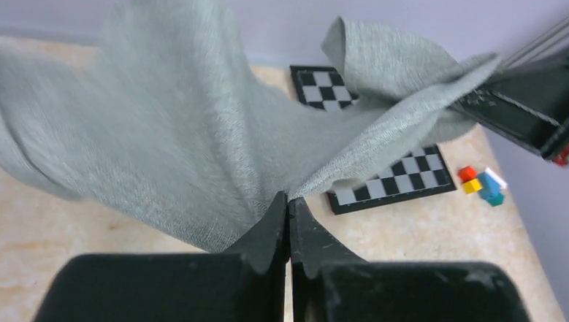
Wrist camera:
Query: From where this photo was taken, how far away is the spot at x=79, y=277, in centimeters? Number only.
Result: 3.2
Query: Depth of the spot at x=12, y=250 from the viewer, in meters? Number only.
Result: 0.390
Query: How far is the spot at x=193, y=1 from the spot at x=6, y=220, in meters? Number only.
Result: 0.394
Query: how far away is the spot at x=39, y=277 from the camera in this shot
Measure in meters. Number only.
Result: 0.388
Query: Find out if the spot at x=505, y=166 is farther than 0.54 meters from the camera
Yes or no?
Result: Yes.
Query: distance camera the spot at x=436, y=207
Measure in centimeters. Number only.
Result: 66.2
